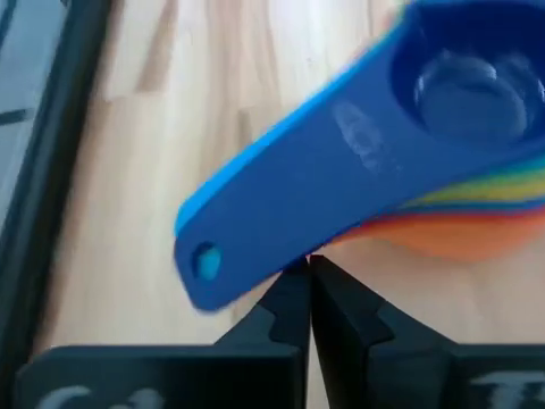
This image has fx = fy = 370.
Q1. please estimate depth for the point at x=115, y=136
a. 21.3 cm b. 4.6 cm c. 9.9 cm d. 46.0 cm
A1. a. 21.3 cm

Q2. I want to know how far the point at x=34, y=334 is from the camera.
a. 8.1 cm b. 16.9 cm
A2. b. 16.9 cm

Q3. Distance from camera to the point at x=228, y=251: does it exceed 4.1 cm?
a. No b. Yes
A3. b. Yes

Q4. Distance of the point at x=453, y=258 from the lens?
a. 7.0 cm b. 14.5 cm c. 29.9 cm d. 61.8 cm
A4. b. 14.5 cm

